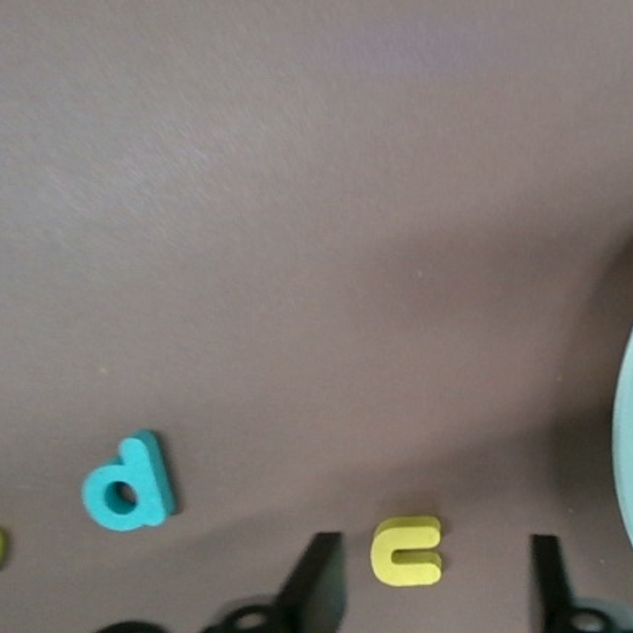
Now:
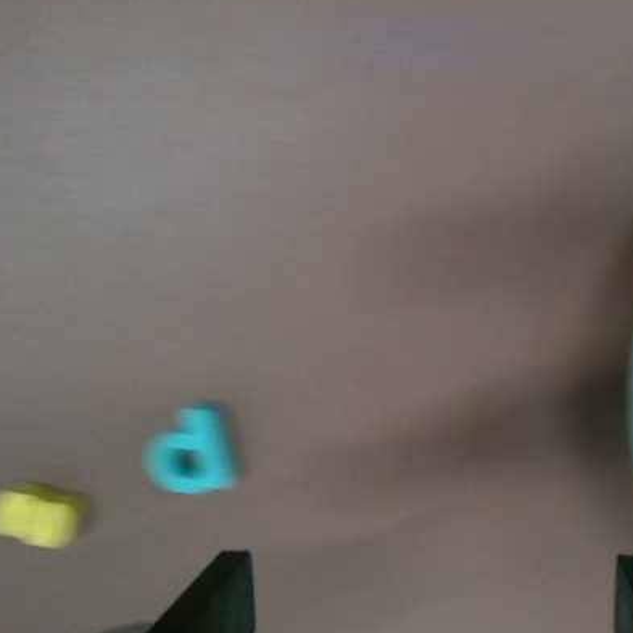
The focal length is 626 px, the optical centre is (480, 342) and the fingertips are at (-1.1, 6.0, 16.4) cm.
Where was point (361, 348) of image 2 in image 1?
[322, 376]
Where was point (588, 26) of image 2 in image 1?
[567, 35]
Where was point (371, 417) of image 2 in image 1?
[331, 451]
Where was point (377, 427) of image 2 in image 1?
[339, 462]
